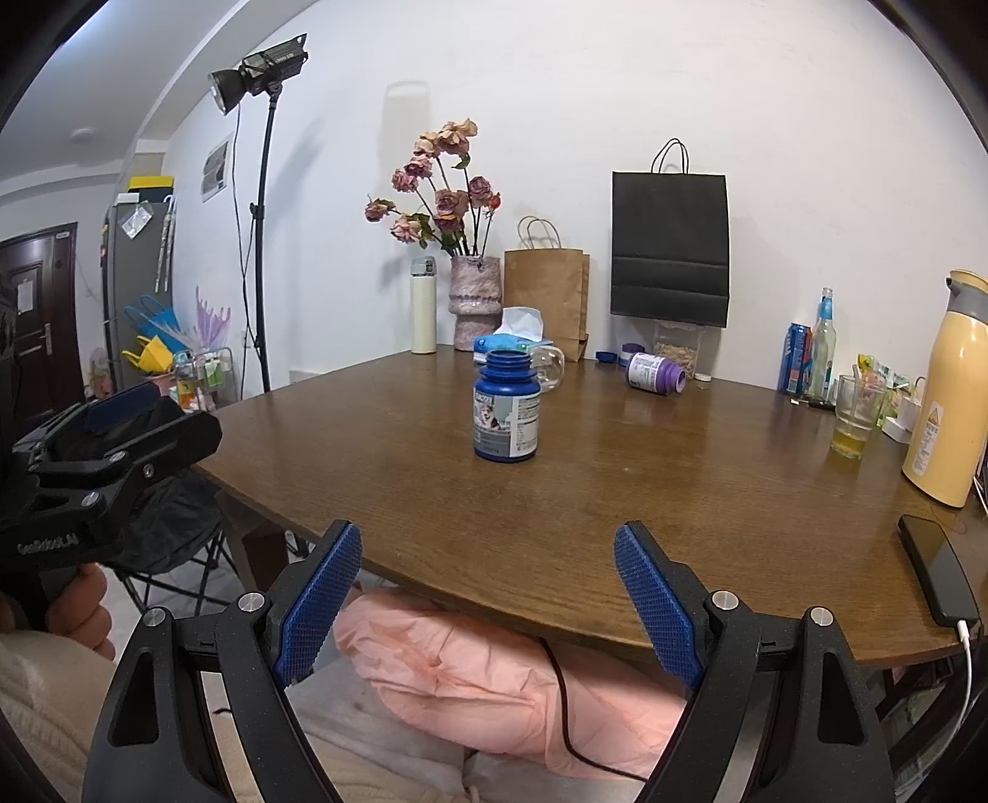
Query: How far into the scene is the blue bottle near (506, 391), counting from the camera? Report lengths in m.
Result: 0.335 m
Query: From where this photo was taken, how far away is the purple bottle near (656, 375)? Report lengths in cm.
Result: 58.7 cm
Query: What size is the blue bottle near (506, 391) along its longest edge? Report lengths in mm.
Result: 102 mm
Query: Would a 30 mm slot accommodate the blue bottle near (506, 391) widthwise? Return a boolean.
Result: false
